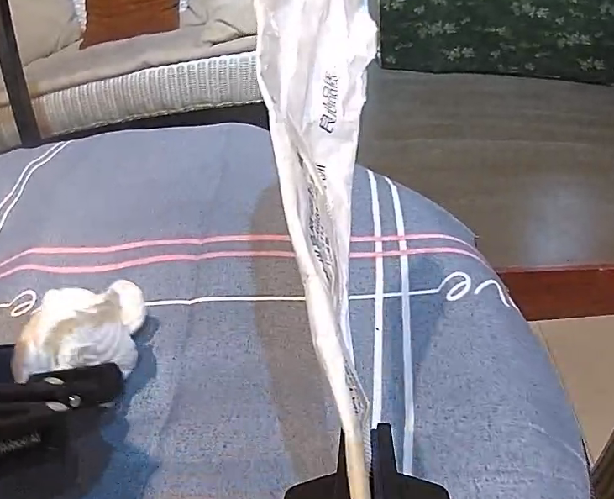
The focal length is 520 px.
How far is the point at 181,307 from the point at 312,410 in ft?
0.315

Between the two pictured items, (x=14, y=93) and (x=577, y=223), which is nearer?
(x=14, y=93)

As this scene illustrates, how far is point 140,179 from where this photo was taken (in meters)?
0.381

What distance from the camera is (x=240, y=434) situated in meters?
0.198

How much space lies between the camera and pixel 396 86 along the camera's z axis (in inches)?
74.74

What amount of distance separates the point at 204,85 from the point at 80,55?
551 millimetres

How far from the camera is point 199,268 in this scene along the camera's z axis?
0.934 ft

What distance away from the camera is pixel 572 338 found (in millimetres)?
1012

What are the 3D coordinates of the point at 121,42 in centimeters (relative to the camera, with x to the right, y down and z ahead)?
(-59.5, -66.4, 148.3)

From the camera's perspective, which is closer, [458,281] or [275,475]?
[275,475]

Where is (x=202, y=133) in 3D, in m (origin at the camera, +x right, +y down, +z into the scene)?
(-0.090, -0.101, 0.434)

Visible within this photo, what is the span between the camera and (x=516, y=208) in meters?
1.186

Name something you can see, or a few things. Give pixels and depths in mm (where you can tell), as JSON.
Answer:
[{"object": "white wicker sofa", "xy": [129, 49], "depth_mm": 1406}, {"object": "long white printed plastic wrapper", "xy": [318, 124]}]

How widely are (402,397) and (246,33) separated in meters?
1.263

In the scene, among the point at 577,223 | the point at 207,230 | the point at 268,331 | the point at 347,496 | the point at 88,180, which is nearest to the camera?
the point at 347,496

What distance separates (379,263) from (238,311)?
0.255 ft

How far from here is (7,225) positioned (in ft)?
1.183

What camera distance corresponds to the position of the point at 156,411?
8.39 inches
